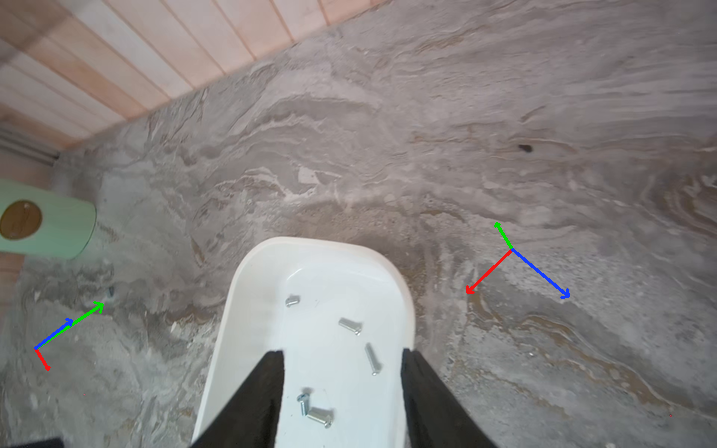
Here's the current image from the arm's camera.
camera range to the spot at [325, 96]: 34.5cm.
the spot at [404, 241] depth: 25.5cm.
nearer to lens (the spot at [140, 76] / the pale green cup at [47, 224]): The pale green cup at [47, 224].
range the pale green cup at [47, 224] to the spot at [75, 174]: 20.7cm.
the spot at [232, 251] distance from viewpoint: 33.5cm.
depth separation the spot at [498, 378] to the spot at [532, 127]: 3.9cm.
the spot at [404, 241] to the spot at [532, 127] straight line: 15.8cm.
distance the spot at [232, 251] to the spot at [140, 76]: 40.8cm.
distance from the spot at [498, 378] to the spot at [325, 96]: 34.6cm.
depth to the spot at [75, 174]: 55.6cm.
